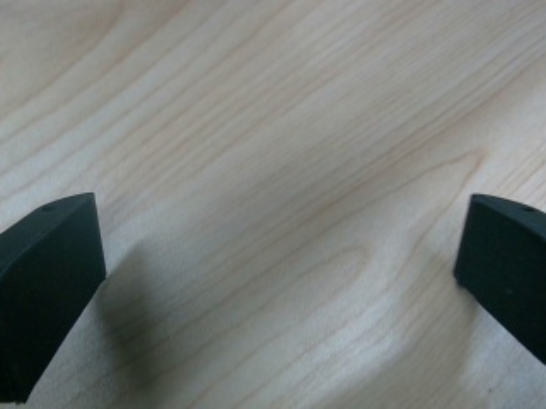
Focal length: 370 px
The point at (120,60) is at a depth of 5 in.
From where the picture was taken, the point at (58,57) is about 5 in away.
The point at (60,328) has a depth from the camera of 3 in.
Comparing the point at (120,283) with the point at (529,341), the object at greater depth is the point at (120,283).
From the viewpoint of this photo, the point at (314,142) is 5 in away.
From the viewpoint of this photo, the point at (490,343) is 4 in away.
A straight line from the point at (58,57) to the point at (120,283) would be 4 in long.
